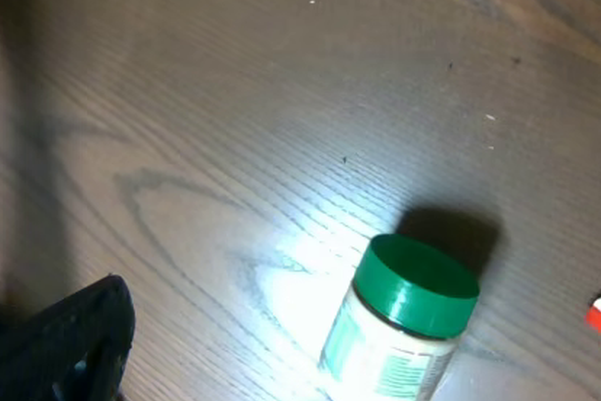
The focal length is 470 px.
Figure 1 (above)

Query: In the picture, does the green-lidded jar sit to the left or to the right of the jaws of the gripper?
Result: Right.
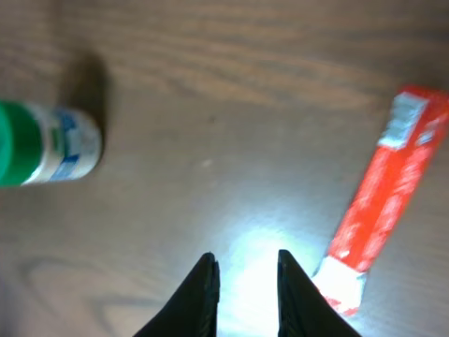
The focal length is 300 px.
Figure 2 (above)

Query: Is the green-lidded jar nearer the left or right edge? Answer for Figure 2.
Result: Left.
